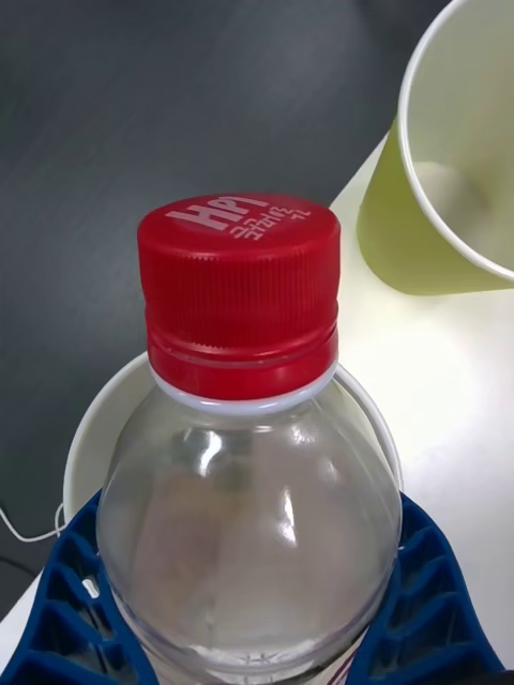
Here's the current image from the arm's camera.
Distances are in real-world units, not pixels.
The spot at (x=336, y=115) and the spot at (x=444, y=300): distance?
=> I'd say 95 cm.
I'd like the distance from the camera to the spot at (x=99, y=263).
=> Estimated at 131 cm.
What's the range from the camera to the spot at (x=35, y=537)?
=> About 132 cm.
Is the spot at (x=389, y=279) nearer than 25 cm to the camera or not? (yes/no)
=> no
What's the camera's distance to the spot at (x=444, y=300)?
=> The camera is 50 cm from the spot at (x=444, y=300).
